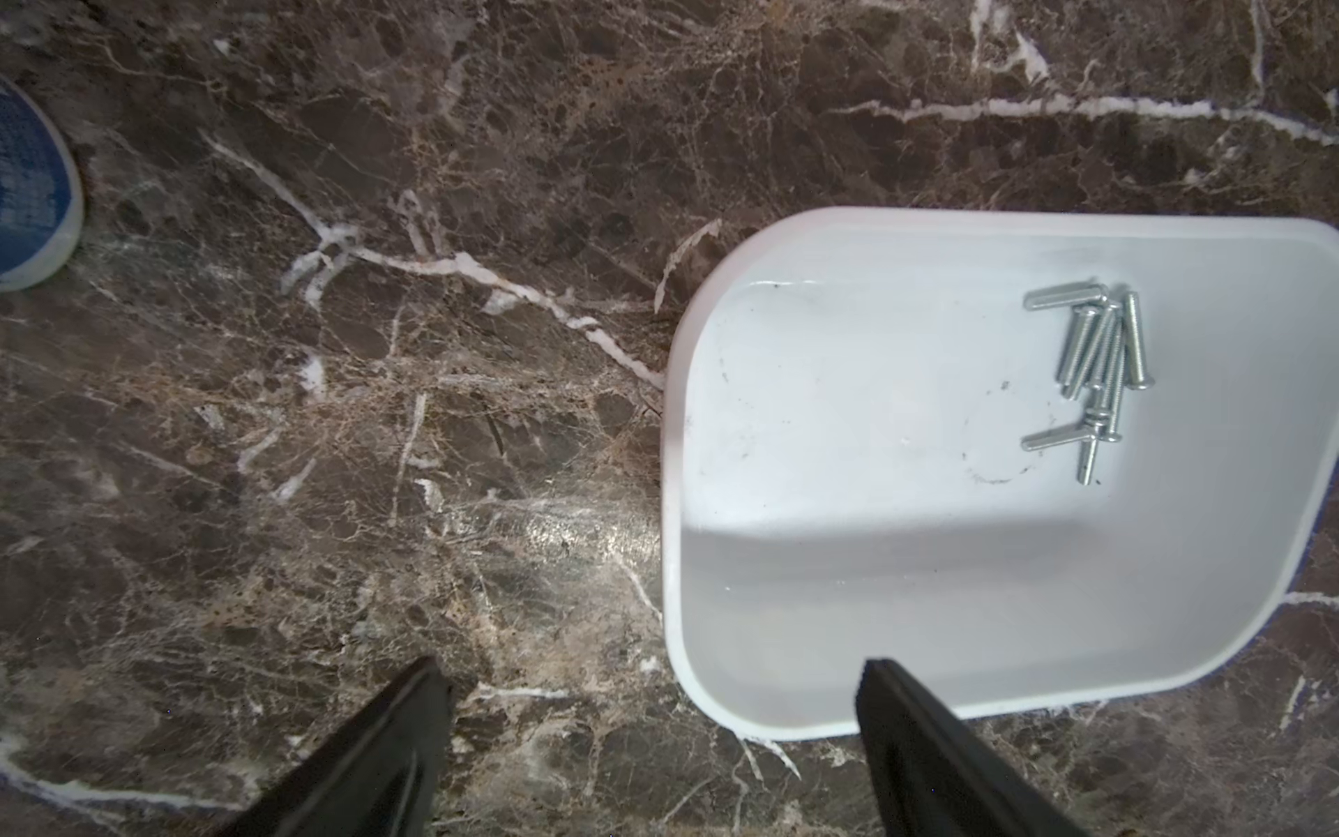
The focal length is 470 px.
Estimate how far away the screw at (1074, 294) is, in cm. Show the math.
True size ≈ 3.9 cm
Opposite edges: (1024, 300), (1108, 291)
Size in pixels = sqrt((1108 - 1024)^2 + (300 - 291)^2) = 84 px
Distance = focal length * true size / size in pixels = 470 * 3.9 / 84 = 21.8 cm
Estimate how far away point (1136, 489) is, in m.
0.229
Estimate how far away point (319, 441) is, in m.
0.182
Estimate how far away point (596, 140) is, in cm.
17.1
